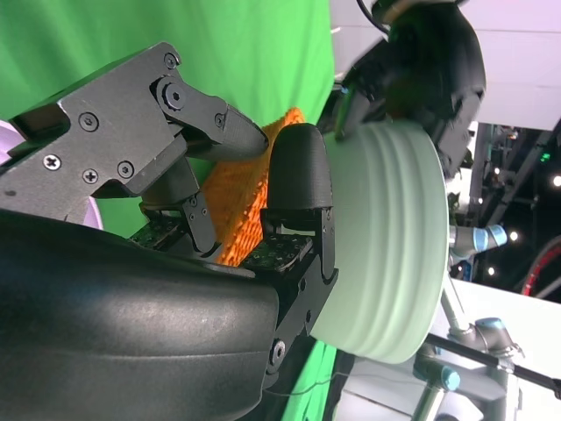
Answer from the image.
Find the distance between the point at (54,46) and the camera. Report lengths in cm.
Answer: 21.9
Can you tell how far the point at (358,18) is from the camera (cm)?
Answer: 247.9
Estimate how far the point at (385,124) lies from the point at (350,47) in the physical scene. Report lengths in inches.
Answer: 109.5
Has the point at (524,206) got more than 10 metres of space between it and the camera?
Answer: no
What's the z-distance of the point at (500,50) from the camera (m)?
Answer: 2.246
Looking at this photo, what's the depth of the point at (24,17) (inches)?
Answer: 8.0
